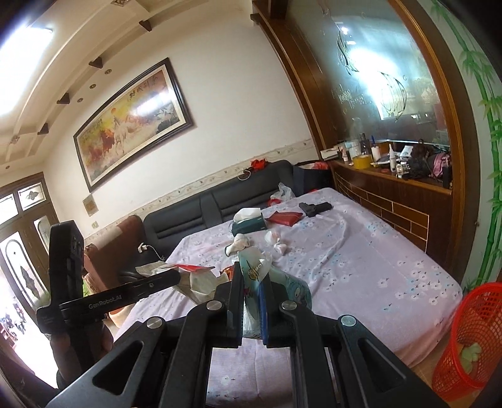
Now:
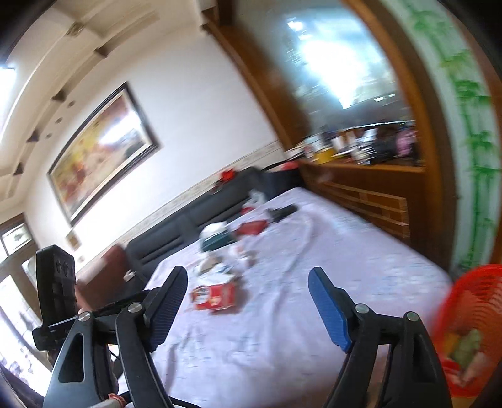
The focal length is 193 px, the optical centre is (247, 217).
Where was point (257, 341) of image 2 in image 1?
hidden
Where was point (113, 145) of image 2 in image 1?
[146, 118]
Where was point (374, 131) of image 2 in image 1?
[410, 148]
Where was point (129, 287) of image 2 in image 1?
[140, 258]
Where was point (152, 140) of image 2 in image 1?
[187, 119]
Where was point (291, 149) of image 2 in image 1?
[326, 149]
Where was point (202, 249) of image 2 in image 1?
[231, 232]
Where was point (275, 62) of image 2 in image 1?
[324, 64]
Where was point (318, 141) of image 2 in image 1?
[355, 147]
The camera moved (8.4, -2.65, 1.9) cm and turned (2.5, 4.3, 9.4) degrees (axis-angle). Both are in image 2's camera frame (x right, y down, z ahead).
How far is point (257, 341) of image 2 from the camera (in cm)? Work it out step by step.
In image 1: hidden, so can't triangulate
Depth by eye: about 32.3 cm
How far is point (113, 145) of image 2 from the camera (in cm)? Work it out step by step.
In image 1: (146, 118)
Lens distortion: too large to triangulate
Depth by eye: about 178.9 cm
